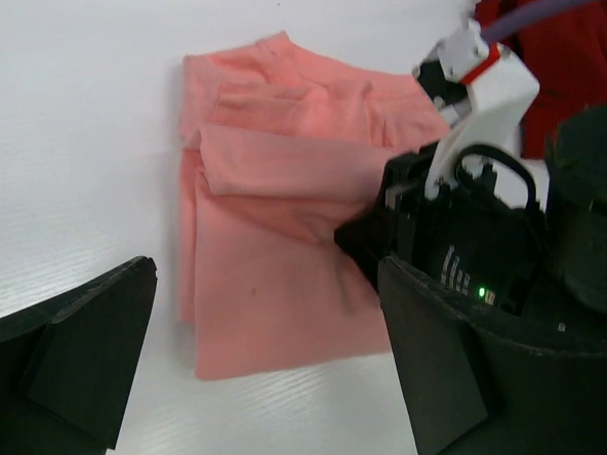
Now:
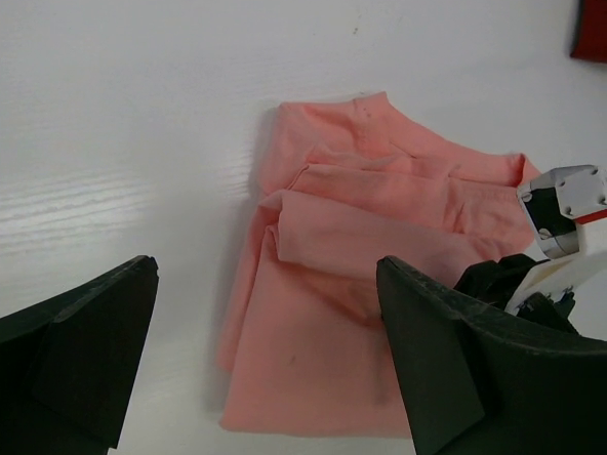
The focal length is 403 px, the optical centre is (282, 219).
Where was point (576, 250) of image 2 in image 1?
moved
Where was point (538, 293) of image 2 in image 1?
moved
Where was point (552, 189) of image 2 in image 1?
moved
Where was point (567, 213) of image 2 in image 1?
moved
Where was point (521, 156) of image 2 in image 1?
hidden
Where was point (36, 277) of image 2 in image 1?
out of view
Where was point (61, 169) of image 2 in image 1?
hidden
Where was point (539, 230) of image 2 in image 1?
moved
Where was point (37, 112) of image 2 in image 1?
hidden
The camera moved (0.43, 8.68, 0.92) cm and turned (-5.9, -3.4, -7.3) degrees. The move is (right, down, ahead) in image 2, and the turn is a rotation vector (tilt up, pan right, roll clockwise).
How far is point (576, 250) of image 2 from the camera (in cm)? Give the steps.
In image 1: it moved, so can't triangulate
Depth ≈ 20.1 cm
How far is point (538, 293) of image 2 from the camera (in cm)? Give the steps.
In image 1: it moved, so can't triangulate
Depth ≈ 21.0 cm
